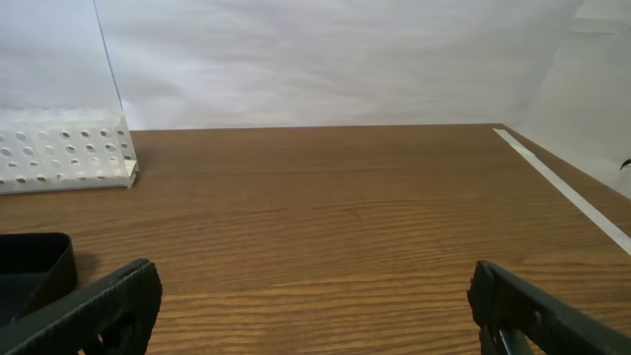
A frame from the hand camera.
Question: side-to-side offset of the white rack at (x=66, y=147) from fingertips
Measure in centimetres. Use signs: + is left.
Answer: 30.9

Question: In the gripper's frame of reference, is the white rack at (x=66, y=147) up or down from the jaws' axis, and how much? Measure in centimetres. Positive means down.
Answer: 7.6

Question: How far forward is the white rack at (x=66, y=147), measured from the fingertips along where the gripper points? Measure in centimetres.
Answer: 28.6

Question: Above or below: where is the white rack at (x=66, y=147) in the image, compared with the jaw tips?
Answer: above

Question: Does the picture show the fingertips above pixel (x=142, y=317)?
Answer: yes

